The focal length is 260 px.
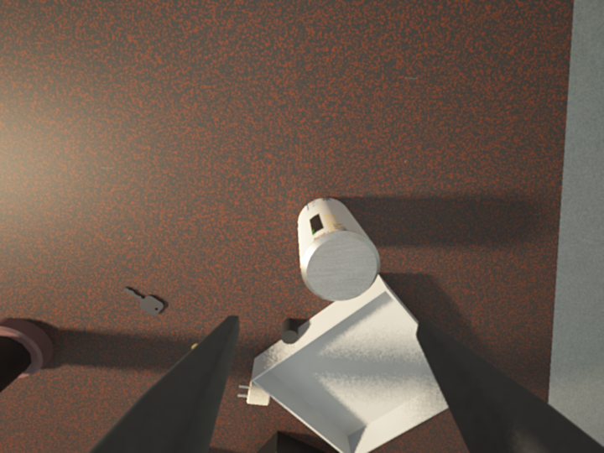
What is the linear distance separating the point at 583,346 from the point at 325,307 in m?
2.156

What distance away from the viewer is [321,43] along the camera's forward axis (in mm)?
266

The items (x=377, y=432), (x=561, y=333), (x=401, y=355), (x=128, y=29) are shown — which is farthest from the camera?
(x=561, y=333)

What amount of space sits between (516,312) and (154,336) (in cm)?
52.9

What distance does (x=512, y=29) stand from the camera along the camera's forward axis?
10.57 inches

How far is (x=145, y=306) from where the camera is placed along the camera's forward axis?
0.357 m

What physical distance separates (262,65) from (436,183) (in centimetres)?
23.8

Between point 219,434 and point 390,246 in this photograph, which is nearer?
point 390,246

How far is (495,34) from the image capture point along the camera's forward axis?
269 millimetres

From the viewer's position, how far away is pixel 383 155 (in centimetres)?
30.5

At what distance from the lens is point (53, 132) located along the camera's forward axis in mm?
285

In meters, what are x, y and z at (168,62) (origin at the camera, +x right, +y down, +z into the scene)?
(-0.136, -0.167, 0.267)

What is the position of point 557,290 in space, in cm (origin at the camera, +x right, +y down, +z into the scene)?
(140.6, 35.3, 144.7)

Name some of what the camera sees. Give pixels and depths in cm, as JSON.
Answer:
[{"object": "cap", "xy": [289, 331], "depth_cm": 35.2}, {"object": "can", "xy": [335, 252], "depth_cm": 21.0}, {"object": "key", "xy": [148, 302], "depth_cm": 35.5}, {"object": "plug", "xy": [255, 394], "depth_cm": 39.7}, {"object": "tray", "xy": [354, 372], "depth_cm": 41.1}]

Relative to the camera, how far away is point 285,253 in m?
0.342

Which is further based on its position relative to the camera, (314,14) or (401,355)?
(401,355)

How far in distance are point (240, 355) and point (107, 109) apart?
357mm

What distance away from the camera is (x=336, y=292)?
0.728ft
